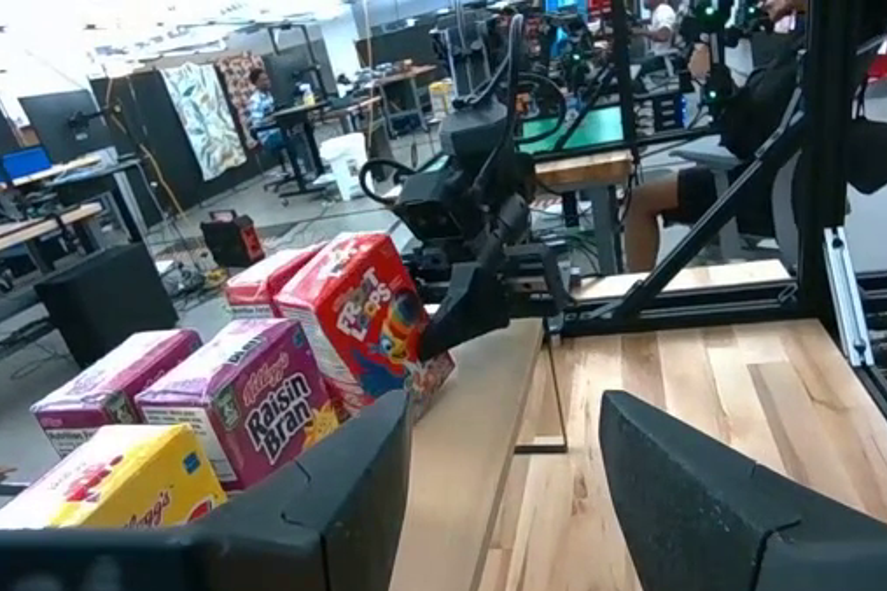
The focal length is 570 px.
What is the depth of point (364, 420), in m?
0.089
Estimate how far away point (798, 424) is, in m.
0.515
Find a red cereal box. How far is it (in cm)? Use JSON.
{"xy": [350, 298], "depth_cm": 34.2}
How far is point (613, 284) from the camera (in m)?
0.840
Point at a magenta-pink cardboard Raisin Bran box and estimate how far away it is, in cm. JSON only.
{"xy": [91, 403], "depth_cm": 25.3}
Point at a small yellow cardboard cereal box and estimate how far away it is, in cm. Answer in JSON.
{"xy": [133, 481], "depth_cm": 19.8}
